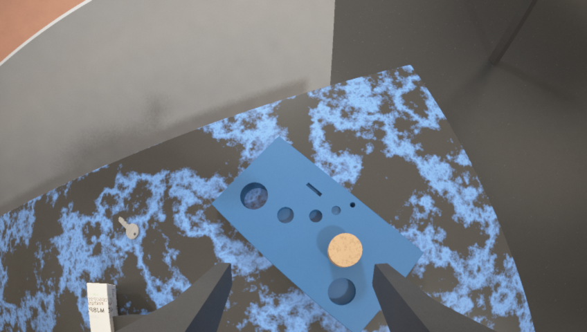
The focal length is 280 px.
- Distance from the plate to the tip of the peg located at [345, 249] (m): 0.020
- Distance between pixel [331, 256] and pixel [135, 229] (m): 0.255
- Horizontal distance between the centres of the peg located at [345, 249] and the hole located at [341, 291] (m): 0.043
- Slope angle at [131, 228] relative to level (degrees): 1
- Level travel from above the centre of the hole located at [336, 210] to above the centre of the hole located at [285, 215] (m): 0.056
